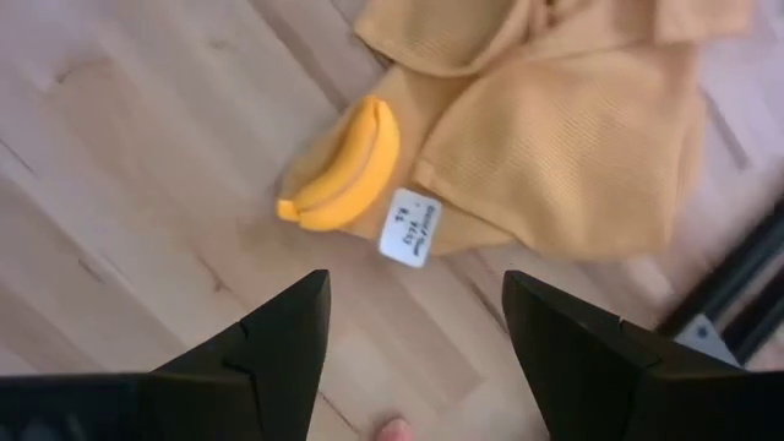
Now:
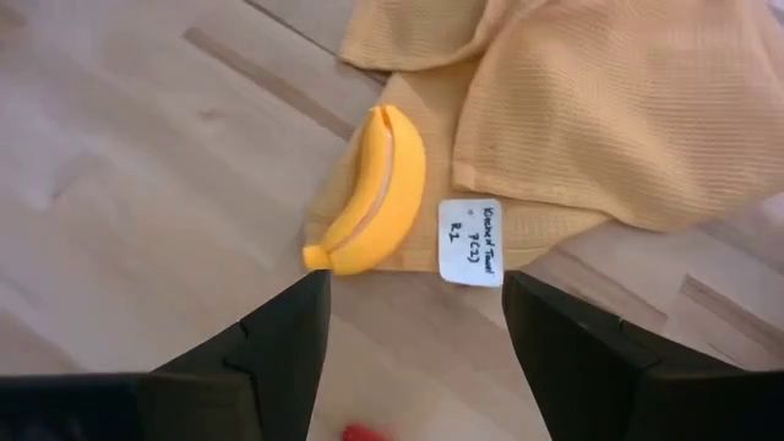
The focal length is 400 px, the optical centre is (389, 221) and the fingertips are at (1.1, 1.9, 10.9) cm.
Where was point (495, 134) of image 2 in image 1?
[459, 147]
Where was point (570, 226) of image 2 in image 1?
[486, 237]
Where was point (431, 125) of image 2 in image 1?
[412, 120]
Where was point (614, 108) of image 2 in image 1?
[554, 156]
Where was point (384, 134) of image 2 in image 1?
[370, 124]
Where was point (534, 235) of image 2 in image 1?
[458, 237]
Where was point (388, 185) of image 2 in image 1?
[362, 169]
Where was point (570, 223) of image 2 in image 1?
[487, 235]
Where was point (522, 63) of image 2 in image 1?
[502, 99]
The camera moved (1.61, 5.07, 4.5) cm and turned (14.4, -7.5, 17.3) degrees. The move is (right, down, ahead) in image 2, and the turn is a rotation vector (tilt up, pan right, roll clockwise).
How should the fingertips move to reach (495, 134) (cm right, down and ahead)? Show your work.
Same point in image 1: (459, 147)
Lens distortion: small
With the camera's turn undone = (459, 147) rotated by (-14.4, 7.5, -17.3) degrees = (501, 221)
Shift in y = 221 - 134 = 87 px
Pixels from centre = 221 - 221 = 0 px
Depth = (focal length * move down - pixels from centre * move ahead) / shift = (400 * 5.07 - 0 * 4.5) / 87 = (2028 - 0) / 87 = 2028 / 87 = 23.3 cm
Right of the camera = (x - centre x) * depth / focal length = (495 - 389) * 23.3 / 400 = 6.2 cm
Down from the camera = (y - centre y) * depth / focal length = (134 - 221) * 23.3 / 400 = -5.1 cm
Offset = (right, down, depth) - fingertips = (6.2, -5.1, 23.3) - (1.1, 1.9, 10.9) = (5.1, -7.0, 12.4) cm
Would the fingertips close on that exact spot? no
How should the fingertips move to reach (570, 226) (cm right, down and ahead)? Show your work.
Same point in image 1: (486, 237)
Lens distortion: small
With the camera's turn undone = (486, 237) rotated by (-14.4, 7.5, -17.3) degrees = (564, 301)
Shift in y = 301 - 226 = 75 px
Pixels from centre = 301 - 221 = 80 px
Depth = (focal length * move down - pixels from centre * move ahead) / shift = (400 * 5.07 - 80 * 4.5) / 75 = (2028 - 360) / 75 = 1668 / 75 = 22.2 cm
Right of the camera = (x - centre x) * depth / focal length = (570 - 389) * 22.2 / 400 = 10.0 cm
Down from the camera = (y - centre y) * depth / focal length = (226 - 221) * 22.2 / 400 = 0.3 cm
Offset = (right, down, depth) - fingertips = (10.0, 0.3, 22.2) - (1.1, 1.9, 10.9) = (8.9, -1.6, 11.3) cm
Would the fingertips close on that exact spot? no
